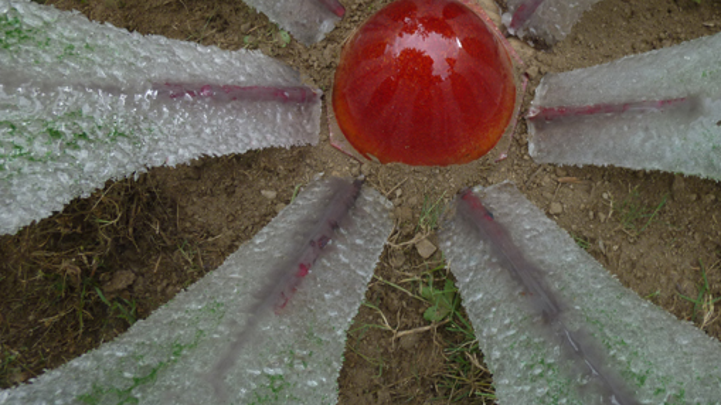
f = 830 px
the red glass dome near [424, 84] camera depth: 33 in
